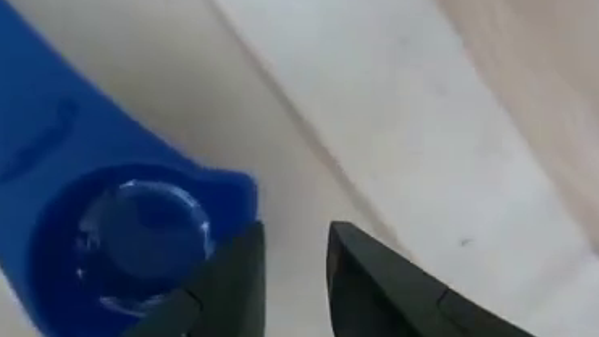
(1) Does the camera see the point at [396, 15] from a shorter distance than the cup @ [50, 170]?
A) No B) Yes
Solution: A) No
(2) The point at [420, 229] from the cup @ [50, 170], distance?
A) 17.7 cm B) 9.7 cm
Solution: B) 9.7 cm
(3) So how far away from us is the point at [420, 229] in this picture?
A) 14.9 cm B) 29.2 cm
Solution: A) 14.9 cm
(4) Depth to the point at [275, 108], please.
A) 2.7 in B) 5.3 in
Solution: B) 5.3 in
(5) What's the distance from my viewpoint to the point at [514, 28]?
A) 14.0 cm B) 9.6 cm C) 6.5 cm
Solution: A) 14.0 cm
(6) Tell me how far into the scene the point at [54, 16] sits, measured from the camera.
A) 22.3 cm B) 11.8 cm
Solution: B) 11.8 cm
